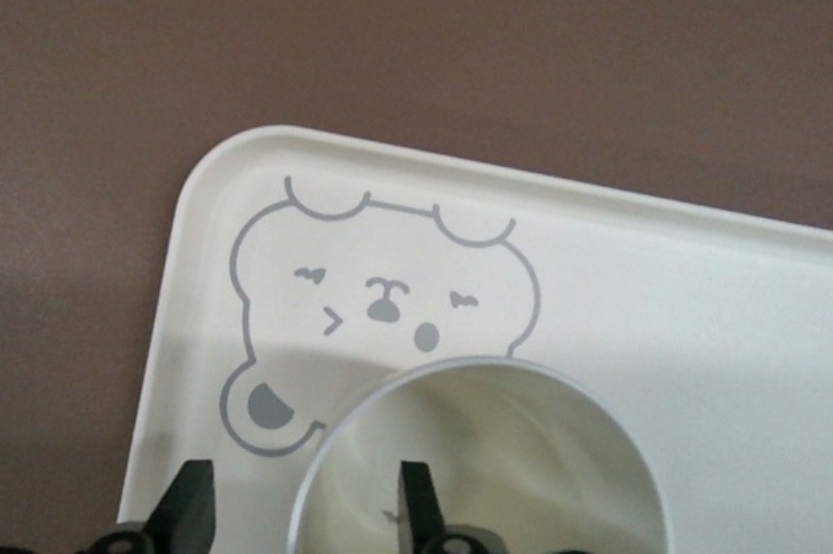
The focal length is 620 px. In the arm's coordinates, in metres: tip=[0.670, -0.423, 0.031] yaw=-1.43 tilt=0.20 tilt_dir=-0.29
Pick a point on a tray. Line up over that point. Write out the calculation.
Tray: pixel (720, 292)
Where the gripper would land: (304, 515)
Offset right in the picture ≈ 0.146 m
Offset up in the picture ≈ 0.061 m
Picture right, in the arm's axes = (cos(yaw), sin(yaw)) = (cos(-1.43), sin(-1.43)) = (0.140, -0.990)
Picture up, in the arm's axes = (-sin(yaw), cos(yaw)) = (0.990, 0.140)
Move = offset right × picture right + offset up × picture up = 0.146 × (0.140, -0.990) + 0.061 × (0.990, 0.140) = (0.081, -0.136) m
Goal = tip + move = (0.670, -0.423) + (0.081, -0.136) = (0.751, -0.559) m
Distance to move = √(0.081² + (-0.136)²) = 0.158 m
Lined up before the move (within 0.02 m)? 0.158 ≥ 0.02, so no
